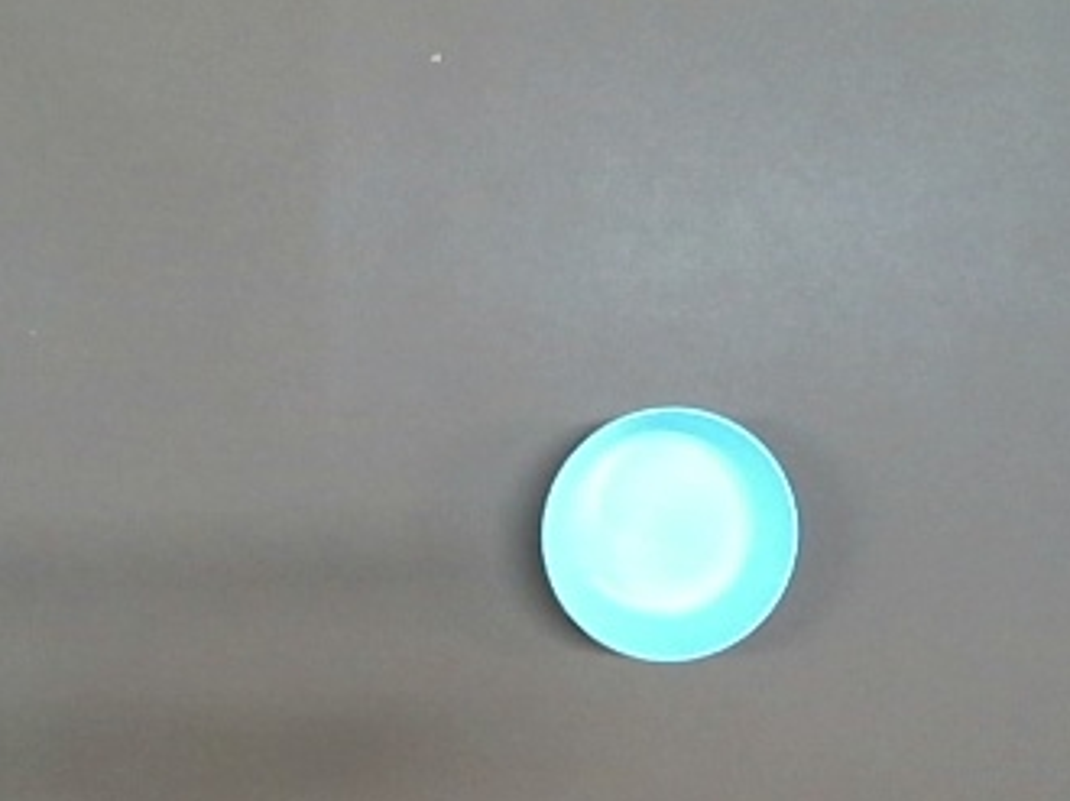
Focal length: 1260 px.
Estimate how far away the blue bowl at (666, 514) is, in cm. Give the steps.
Real size: about 11.8 cm
Opposite edges: (543, 535), (796, 535)
Apparent size = 796 - 543 = 253 px
Distance from the camera = focal length * real size / apparent size = 1260 * 11.8 / 253 = 58.8 cm
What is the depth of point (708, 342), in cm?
60.8
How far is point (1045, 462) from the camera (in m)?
0.616
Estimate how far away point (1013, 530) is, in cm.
62.2
